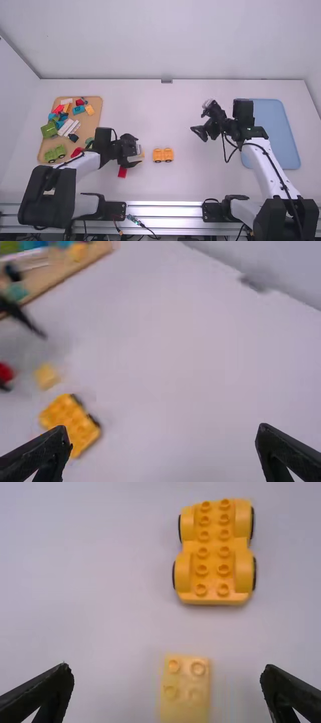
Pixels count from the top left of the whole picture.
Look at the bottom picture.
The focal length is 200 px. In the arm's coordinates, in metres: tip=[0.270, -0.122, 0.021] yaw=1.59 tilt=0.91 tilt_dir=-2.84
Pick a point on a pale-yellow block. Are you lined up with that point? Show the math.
Pale-yellow block: pixel (185, 695)
Going straight down, the gripper lands at: (184, 678)
Gap right in the image ≈ 0.000 m
Gap up in the image ≈ -0.010 m
Image right, in the arm's axes = (cos(yaw), sin(yaw)) = (cos(1.59), sin(1.59)) = (-0.019, 1.000)
Image up, in the arm's axes = (-sin(yaw), cos(yaw)) = (-1.000, -0.019)
Move = gap right * image right + gap up * image up = 0.000 * (-0.019, 1.000) + (-0.010) * (-1.000, -0.019) = (0.010, 0.000) m
Target = tip + move = (0.270, -0.122) + (0.010, 0.000) = (0.280, -0.122) m
Length of the move = sqrt(0.010^2 + 0.000^2) = 0.010 m
Lined up (within 0.02 m)? 0.010 < 0.02, so yes
